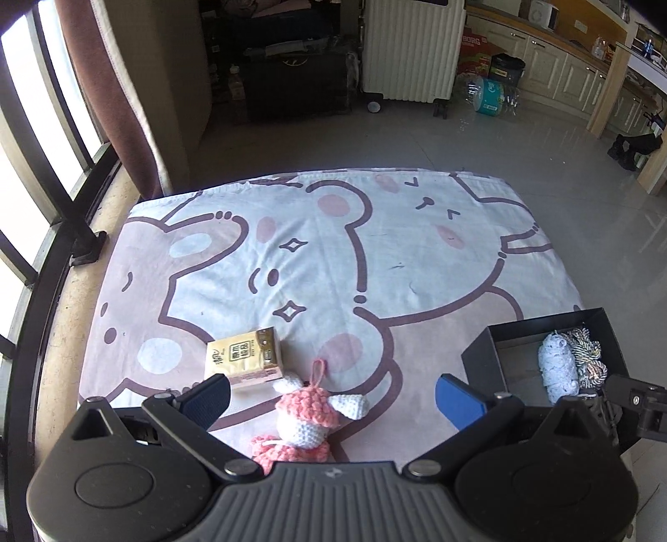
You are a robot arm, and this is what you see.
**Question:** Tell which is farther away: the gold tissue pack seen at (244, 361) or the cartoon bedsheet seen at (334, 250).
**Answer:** The cartoon bedsheet

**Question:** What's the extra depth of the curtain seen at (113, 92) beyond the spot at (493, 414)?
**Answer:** Around 23.0 cm

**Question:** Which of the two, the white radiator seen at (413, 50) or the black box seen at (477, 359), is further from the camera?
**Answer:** The white radiator

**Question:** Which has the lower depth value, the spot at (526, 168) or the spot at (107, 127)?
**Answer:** The spot at (107, 127)

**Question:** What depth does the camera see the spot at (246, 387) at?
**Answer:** Around 30.3 cm

